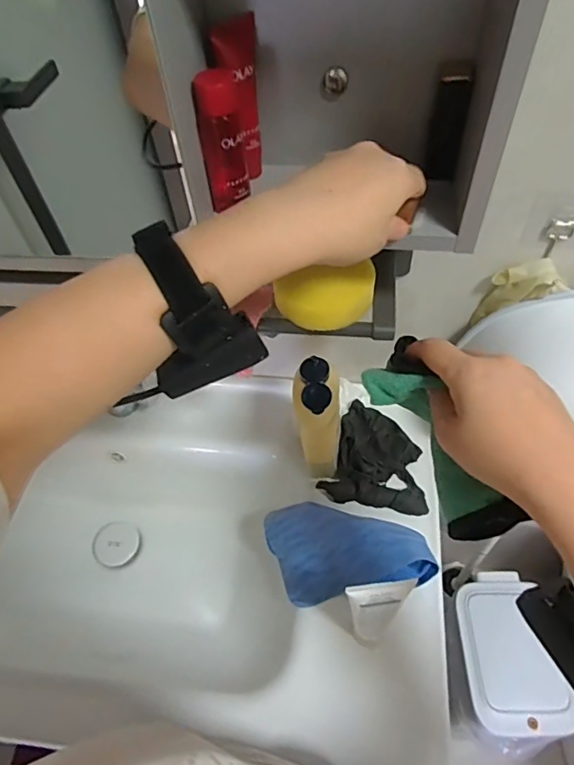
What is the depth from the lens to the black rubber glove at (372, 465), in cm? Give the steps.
Opposite edges: (359, 400), (359, 504)
Real size across the line of sight ≈ 13.6 cm
Size in pixels = 504 − 400 = 104 px
Focal length ≈ 510 px
Distance from the camera = focal length × real size ÷ size in pixels = 510 × 13.6 ÷ 104 = 66.7 cm
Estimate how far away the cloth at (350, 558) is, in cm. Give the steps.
Opposite edges: (279, 568), (425, 540)
Real size across the line of sight ≈ 17.5 cm
Size in pixels = √((425 − 279)² + (568 − 540)²) = 149 px
Distance from the camera = focal length × real size ÷ size in pixels = 510 × 17.5 ÷ 149 = 59.9 cm
